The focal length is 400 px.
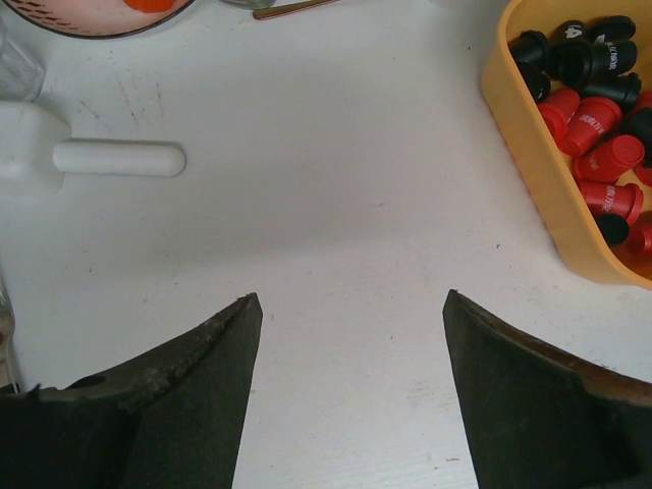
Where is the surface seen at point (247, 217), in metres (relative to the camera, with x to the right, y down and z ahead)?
(-0.065, -0.024, 0.327)

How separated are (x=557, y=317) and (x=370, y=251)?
0.519 feet

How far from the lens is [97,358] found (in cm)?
30.1

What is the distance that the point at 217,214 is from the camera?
1.071 ft

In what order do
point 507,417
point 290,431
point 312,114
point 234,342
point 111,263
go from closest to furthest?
point 507,417 < point 234,342 < point 290,431 < point 111,263 < point 312,114

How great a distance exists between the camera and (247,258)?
1.049ft

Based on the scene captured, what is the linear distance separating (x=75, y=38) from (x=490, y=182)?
0.389m

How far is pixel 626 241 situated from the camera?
31.3cm

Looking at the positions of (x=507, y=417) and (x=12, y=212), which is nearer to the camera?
(x=507, y=417)

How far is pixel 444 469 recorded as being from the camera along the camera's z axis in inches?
11.48

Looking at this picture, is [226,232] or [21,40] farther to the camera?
[21,40]

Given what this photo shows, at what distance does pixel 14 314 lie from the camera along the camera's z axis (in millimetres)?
306

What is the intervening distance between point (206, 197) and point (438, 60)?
240 mm

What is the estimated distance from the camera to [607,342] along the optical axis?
1.025ft

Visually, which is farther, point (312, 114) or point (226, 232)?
point (312, 114)

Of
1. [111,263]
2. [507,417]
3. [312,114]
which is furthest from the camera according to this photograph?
[312,114]

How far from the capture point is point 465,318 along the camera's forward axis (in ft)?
0.384

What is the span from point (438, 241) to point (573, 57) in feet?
0.618

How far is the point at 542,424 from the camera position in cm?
7.5

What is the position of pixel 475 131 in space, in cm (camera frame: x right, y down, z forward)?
(12.9, -10.0, 34.6)

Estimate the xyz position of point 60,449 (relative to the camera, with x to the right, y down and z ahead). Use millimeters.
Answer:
(-31, 24, 46)

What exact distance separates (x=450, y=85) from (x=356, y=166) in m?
0.117

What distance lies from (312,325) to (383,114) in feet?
0.624
